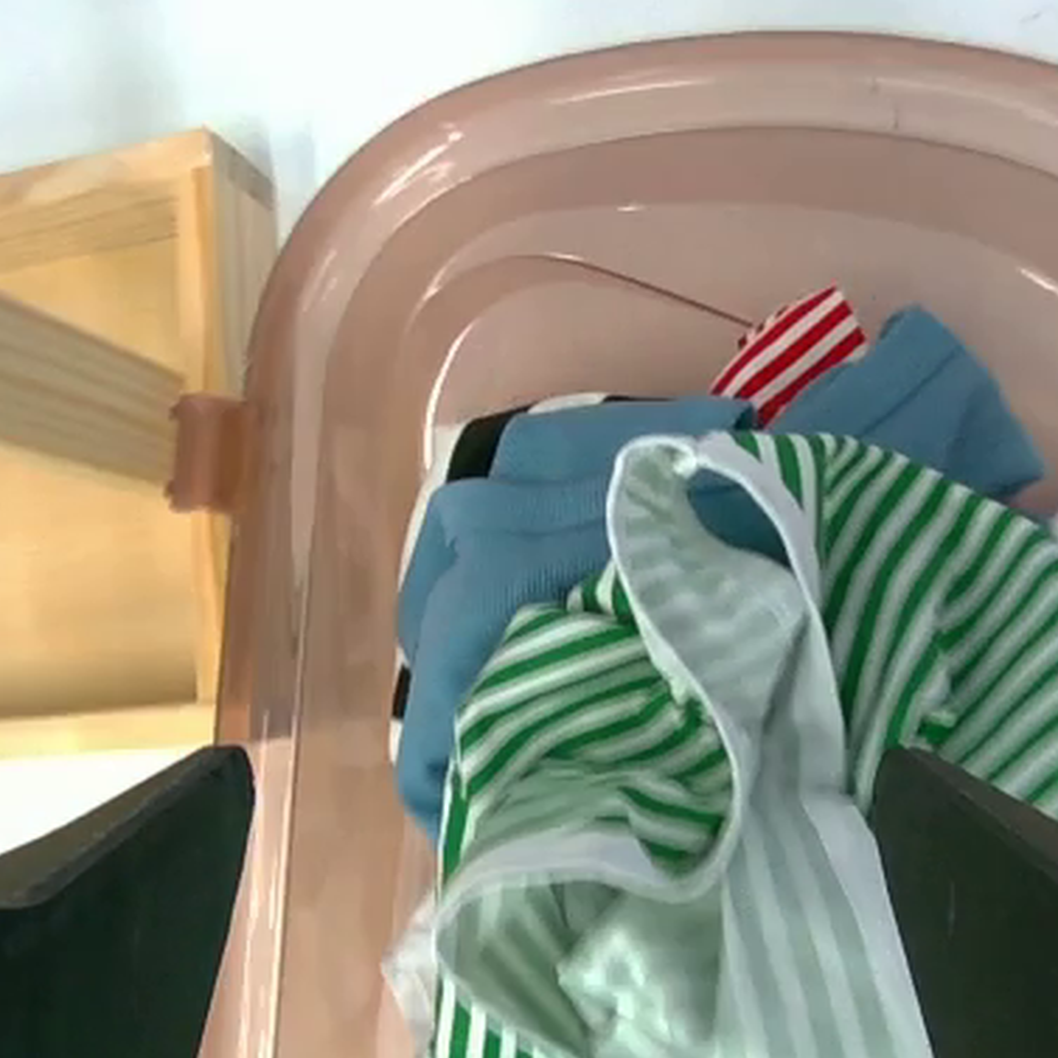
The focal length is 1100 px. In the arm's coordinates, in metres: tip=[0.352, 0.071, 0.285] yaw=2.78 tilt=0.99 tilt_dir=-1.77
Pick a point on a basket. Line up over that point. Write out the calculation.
Basket: at (296, 644)
Going straight down, the gripper lands at: (682, 757)
Offset right in the image: about -0.137 m
Offset up in the image: about 0.037 m
Image right, in the arm's axes = (cos(yaw), sin(yaw)) = (cos(2.78), sin(2.78)) = (-0.935, 0.354)
Image up, in the arm's axes = (-sin(yaw), cos(yaw)) = (-0.354, -0.935)
Move = offset right * image right + offset up * image up = -0.137 * (-0.935, 0.354) + 0.037 * (-0.354, -0.935) = (0.115, -0.083) m
Goal = tip + move = (0.352, 0.071) + (0.115, -0.083) = (0.467, -0.012) m
Distance to move = sqrt(0.115^2 + (-0.083)^2) = 0.142 m
Lined up to begin with (within 0.02 m)? 0.142 >= 0.02, so no
